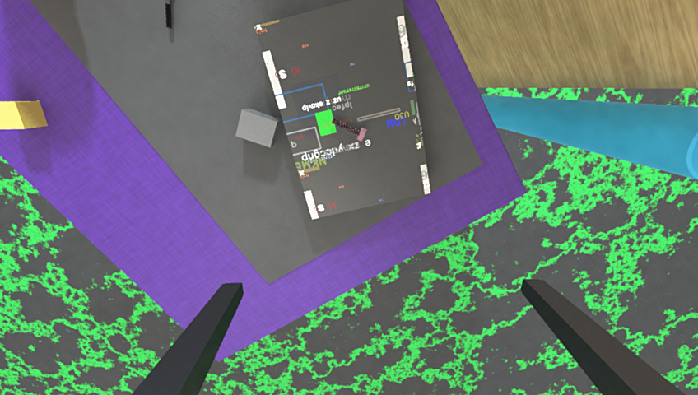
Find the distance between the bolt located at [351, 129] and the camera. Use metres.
Maybe 0.34 metres.
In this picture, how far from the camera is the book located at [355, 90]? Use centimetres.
Estimated at 33 centimetres.
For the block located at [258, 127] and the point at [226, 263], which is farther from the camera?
The point at [226, 263] is further away.
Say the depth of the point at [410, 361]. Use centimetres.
Somewhere near 173 centimetres.
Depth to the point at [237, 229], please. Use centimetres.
42 centimetres, roughly.
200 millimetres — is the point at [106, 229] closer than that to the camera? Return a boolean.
false
